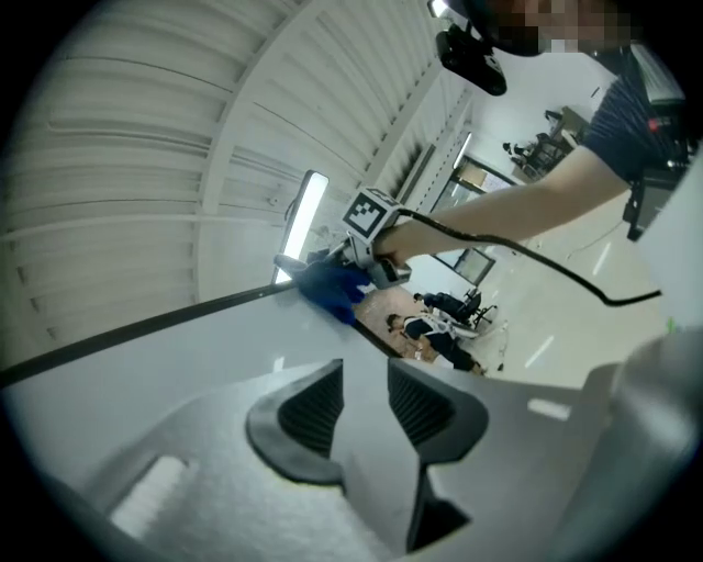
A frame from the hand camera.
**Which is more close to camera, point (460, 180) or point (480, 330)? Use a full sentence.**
Looking at point (460, 180) and point (480, 330), what sits nearer the lens is point (480, 330).

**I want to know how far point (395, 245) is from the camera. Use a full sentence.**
From where the picture was taken, point (395, 245) is about 0.9 feet away.

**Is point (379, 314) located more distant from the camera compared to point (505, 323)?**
Yes.

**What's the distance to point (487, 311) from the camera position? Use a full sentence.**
In camera coordinates, point (487, 311) has a depth of 9.0 feet.

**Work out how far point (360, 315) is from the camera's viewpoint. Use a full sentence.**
Measured from the camera, point (360, 315) is 9.2 feet away.

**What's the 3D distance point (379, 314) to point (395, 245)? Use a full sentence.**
In the real scene, point (379, 314) and point (395, 245) are separated by 9.6 feet, point to point.

